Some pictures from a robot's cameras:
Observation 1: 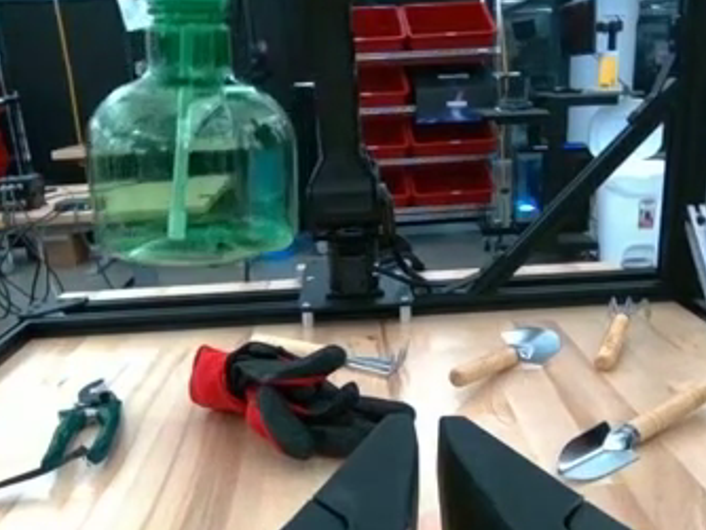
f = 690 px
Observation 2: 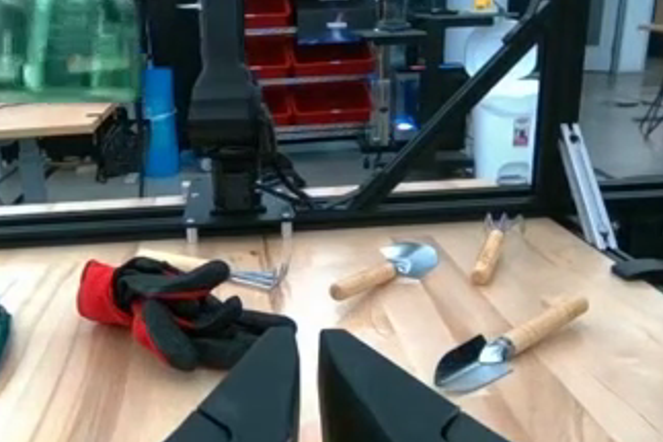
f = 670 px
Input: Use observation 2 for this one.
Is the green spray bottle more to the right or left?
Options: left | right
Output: left
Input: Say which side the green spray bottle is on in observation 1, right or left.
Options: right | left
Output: left
